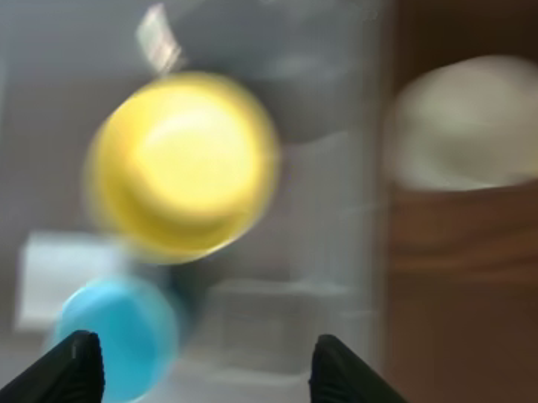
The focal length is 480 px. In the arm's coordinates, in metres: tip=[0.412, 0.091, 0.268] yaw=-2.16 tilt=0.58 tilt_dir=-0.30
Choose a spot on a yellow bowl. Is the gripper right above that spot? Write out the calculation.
Yellow bowl: pixel (183, 150)
Going straight down, the gripper lands at: (269, 288)
Offset right in the image ≈ -0.061 m
Offset up in the image ≈ 0.101 m
Image right, in the arm's axes = (cos(yaw), sin(yaw)) = (cos(-2.16), sin(-2.16)) = (-0.556, -0.831)
Image up, in the arm's axes = (-sin(yaw), cos(yaw)) = (0.831, -0.556)
Move = offset right · image right + offset up · image up = -0.061 · (-0.556, -0.831) + 0.101 · (0.831, -0.556) = (0.118, -0.005) m
New position = tip + move = (0.412, 0.091) + (0.118, -0.005) = (0.530, 0.086) m
Distance to move = √(0.118² + (-0.005)²) = 0.118 m
Lined up (within 0.02 m)? 0.118 ≥ 0.02, so no
